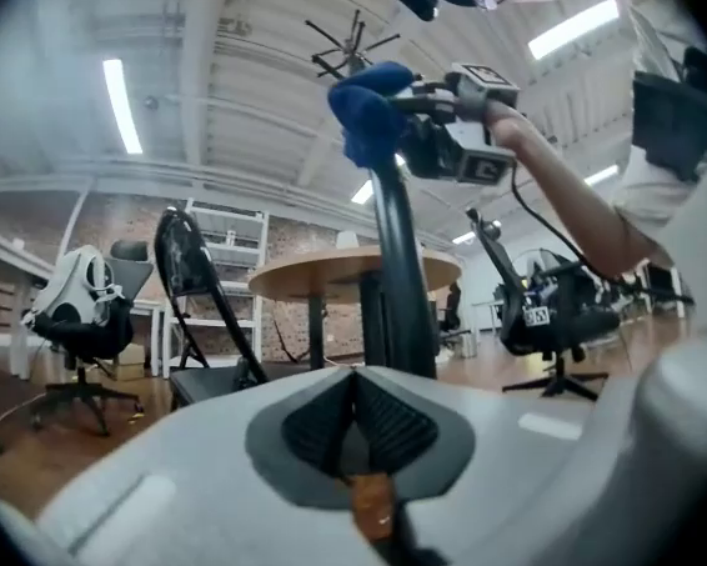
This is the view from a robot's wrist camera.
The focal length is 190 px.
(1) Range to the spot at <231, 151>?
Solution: 1948 mm.
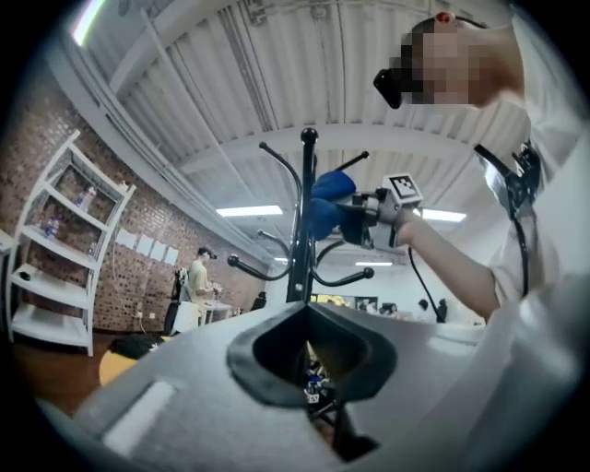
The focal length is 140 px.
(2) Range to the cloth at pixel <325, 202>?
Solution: 230 mm.
